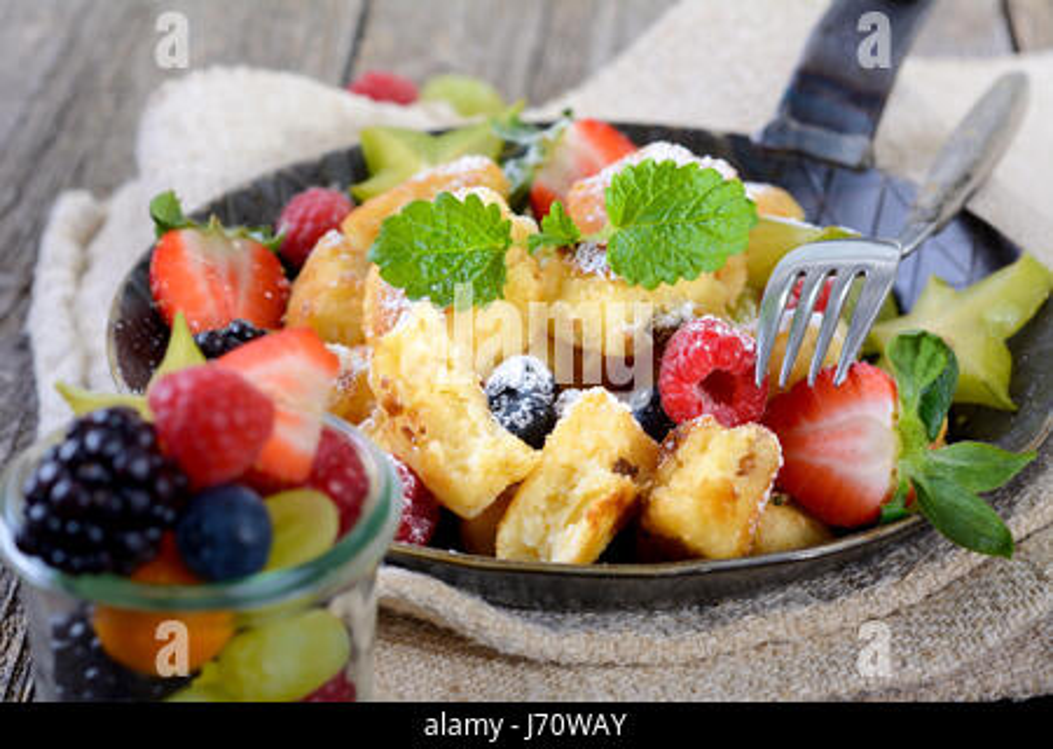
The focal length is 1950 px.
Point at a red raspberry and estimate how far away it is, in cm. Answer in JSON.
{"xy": [211, 422], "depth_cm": 30.5}
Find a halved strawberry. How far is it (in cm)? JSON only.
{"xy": [838, 443], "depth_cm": 41.1}
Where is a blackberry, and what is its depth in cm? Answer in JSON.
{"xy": [101, 497], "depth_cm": 30.4}
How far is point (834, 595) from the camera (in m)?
0.403
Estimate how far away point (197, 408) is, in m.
0.308
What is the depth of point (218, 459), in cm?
30.7
